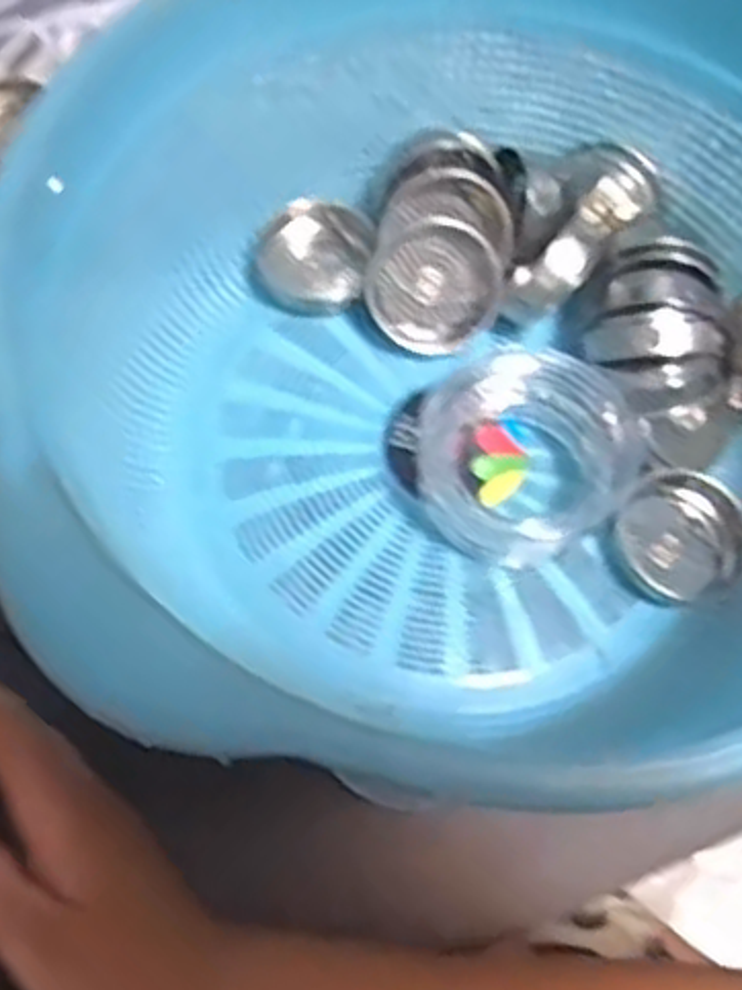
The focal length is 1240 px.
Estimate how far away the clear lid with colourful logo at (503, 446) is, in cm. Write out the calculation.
Edge pixels: (426, 518), (619, 389)
Physical size ≈ 7.7 cm
Apparent size = √((619 − 426)² + (518 − 389)²) = 232 px
Distance from the camera = focal length × physical size ÷ apparent size = 1240 × 7.7 ÷ 232 = 41.2 cm
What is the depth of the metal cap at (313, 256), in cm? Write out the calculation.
Edge pixels: (253, 256), (372, 256)
Physical size ≈ 4.4 cm
Apparent size = 372 − 253 = 119 px
Distance from the camera = focal length × physical size ÷ apparent size = 1240 × 4.4 ÷ 119 = 45.8 cm
